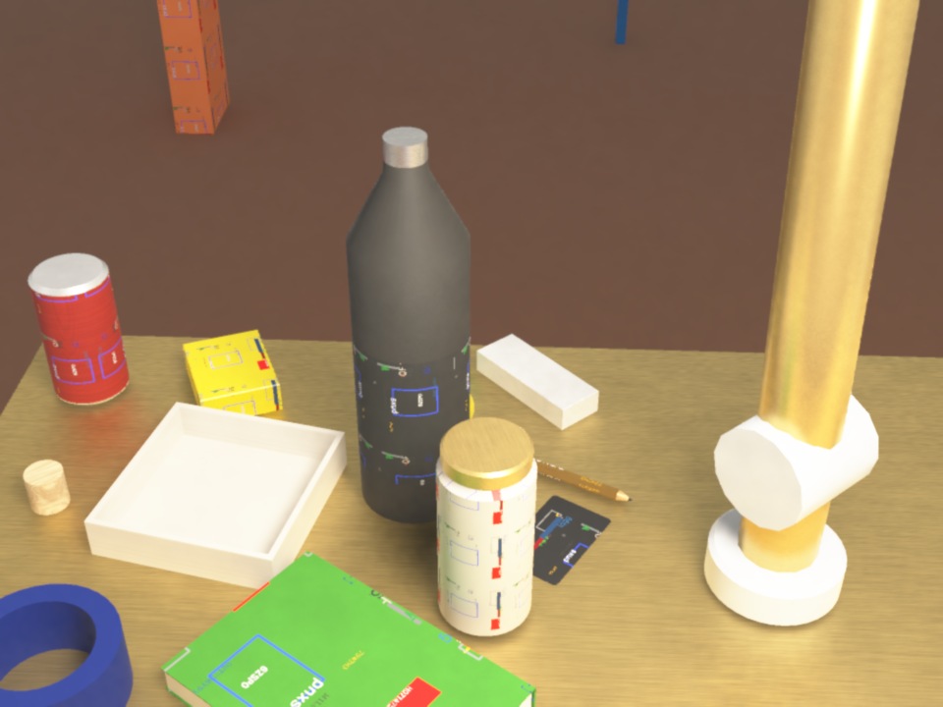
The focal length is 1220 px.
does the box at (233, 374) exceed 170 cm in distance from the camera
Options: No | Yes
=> No
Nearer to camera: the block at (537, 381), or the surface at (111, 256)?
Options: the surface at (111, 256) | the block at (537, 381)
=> the block at (537, 381)
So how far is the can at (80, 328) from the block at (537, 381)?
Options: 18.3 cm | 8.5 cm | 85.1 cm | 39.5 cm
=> 39.5 cm
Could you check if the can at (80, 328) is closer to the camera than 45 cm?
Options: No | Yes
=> No
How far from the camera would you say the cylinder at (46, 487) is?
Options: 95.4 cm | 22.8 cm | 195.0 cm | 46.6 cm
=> 95.4 cm
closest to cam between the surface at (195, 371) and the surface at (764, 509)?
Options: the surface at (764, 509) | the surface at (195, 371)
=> the surface at (764, 509)
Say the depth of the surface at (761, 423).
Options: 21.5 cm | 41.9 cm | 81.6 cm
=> 81.6 cm
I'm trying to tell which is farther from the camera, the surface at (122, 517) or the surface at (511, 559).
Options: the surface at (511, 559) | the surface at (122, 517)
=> the surface at (122, 517)
